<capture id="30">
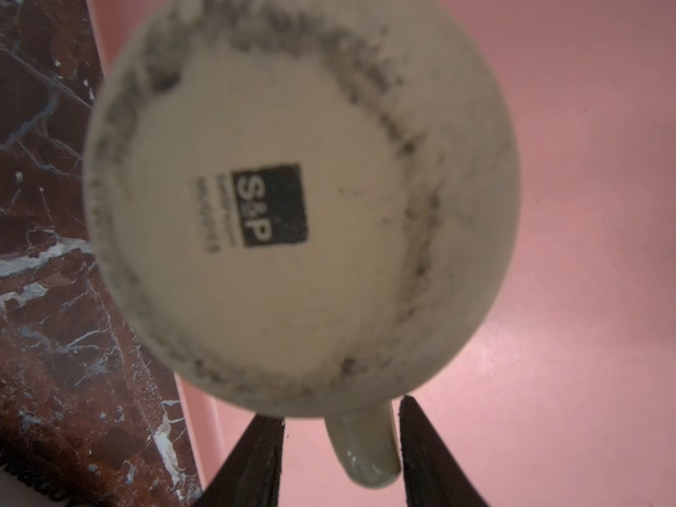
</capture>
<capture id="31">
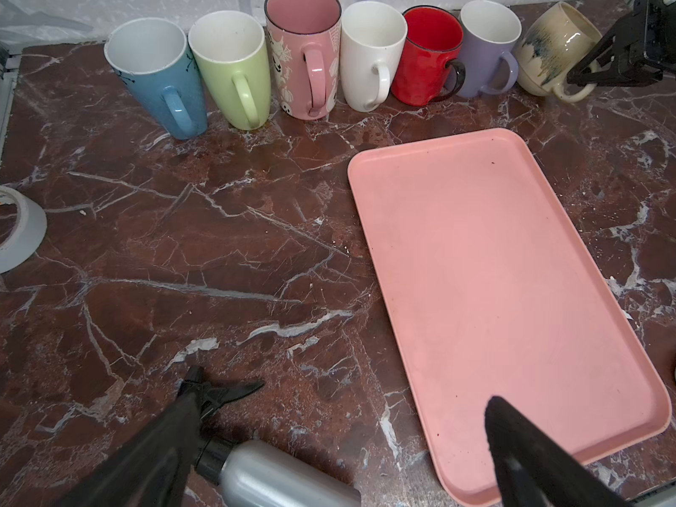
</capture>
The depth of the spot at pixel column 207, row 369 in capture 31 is 29.3 centimeters.
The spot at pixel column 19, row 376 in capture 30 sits 17.5 centimeters from the camera.
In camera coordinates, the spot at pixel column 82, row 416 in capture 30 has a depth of 17.5 centimeters.
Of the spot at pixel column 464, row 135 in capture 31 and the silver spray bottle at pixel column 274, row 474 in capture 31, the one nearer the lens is the silver spray bottle at pixel column 274, row 474 in capture 31.
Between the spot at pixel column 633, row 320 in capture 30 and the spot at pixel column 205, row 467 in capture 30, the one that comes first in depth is the spot at pixel column 633, row 320 in capture 30.
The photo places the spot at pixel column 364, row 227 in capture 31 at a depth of 34.9 centimeters.
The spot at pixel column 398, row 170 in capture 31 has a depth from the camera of 39.2 centimeters.
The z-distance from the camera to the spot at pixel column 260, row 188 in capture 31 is 37.2 centimeters.
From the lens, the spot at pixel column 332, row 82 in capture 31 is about 37.3 centimeters away.
